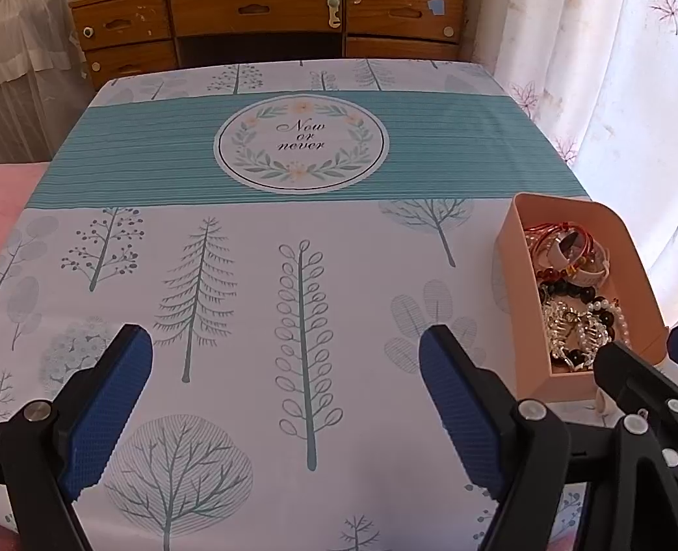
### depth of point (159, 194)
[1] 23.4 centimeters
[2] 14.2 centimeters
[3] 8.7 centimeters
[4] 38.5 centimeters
4

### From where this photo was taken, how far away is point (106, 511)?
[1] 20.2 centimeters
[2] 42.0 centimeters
1

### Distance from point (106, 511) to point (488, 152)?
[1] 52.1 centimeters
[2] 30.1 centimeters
1

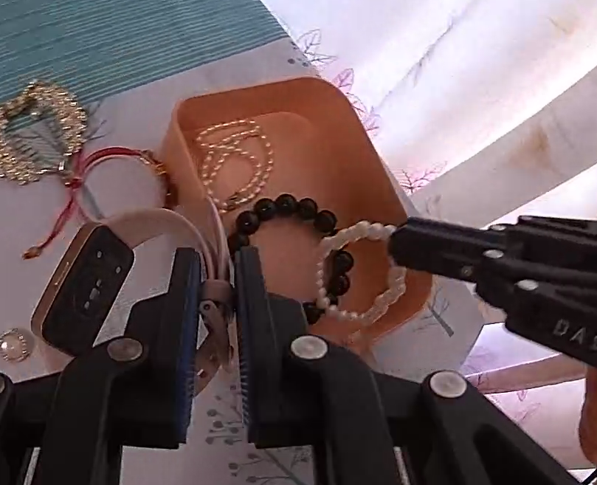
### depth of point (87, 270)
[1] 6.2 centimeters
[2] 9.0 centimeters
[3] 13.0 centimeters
3

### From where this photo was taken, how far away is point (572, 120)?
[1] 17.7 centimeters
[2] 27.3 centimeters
2

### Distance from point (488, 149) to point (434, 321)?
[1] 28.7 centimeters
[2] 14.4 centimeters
2

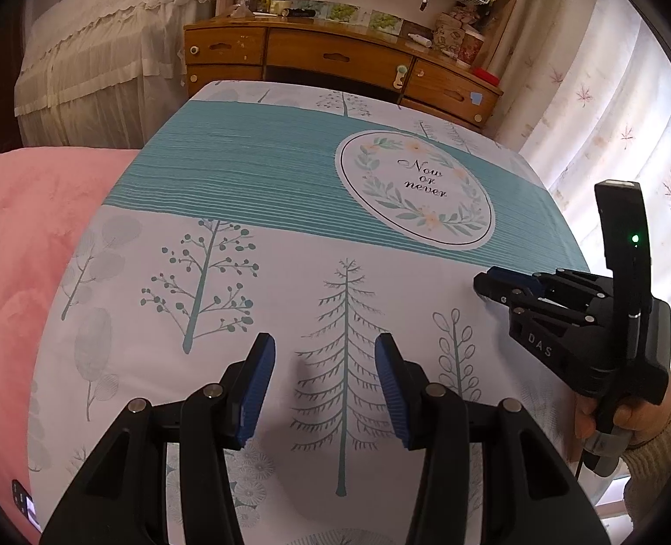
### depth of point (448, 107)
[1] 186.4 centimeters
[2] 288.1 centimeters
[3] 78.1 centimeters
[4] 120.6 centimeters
3

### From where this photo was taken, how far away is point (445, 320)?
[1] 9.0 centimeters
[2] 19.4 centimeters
2

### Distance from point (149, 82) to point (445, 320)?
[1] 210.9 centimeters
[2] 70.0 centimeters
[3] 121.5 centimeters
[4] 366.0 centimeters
3

